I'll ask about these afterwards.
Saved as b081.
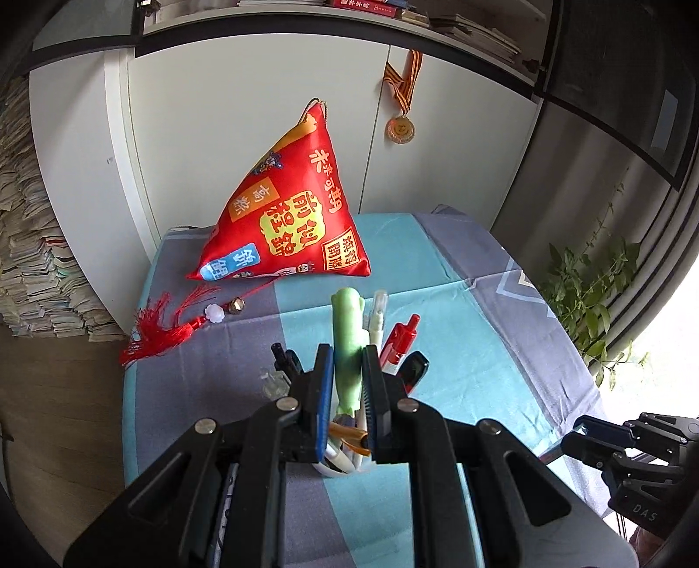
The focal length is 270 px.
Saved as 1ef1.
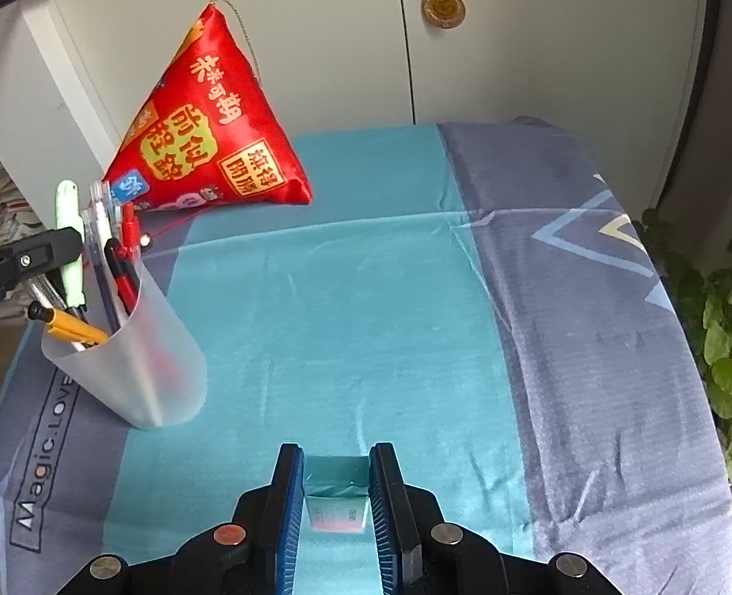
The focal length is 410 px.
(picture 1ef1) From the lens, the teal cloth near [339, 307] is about 28.7 centimetres away.
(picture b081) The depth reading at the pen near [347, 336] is 11.6 centimetres.
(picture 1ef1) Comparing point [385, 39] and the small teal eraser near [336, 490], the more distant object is point [385, 39].
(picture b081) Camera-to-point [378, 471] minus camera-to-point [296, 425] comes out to 11.5 centimetres.
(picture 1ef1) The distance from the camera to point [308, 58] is 55.9 centimetres.
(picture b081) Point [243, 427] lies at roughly 6.9 centimetres from the camera.
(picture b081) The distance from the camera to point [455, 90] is 47.8 centimetres.
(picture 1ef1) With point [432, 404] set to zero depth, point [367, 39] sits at 30.4 centimetres.
